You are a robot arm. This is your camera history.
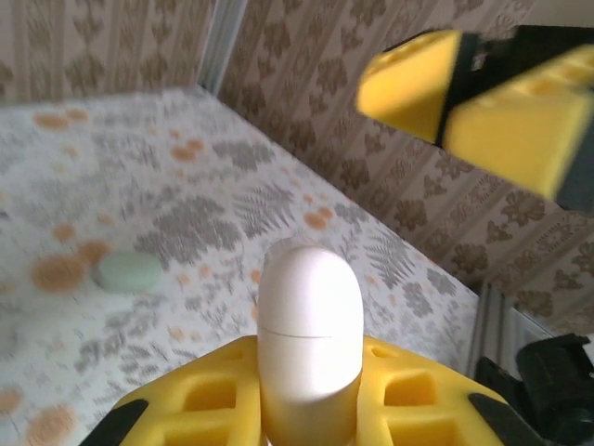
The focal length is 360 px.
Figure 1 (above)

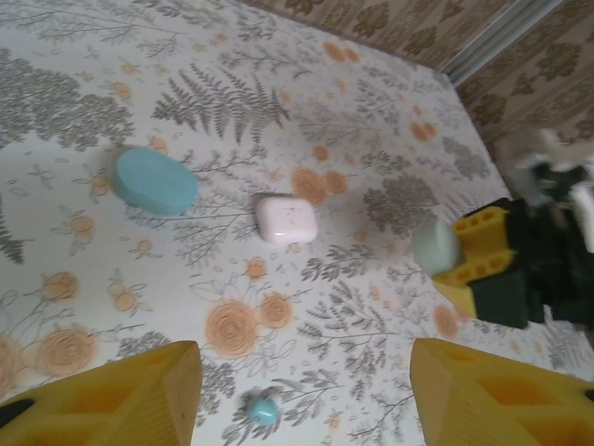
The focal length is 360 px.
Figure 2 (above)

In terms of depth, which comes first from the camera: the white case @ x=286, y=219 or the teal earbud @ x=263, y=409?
teal earbud

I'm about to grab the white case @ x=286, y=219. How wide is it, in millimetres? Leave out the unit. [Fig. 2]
57

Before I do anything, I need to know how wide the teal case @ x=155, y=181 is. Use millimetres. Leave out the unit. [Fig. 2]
58

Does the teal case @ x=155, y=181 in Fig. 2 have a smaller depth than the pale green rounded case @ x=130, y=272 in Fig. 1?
yes

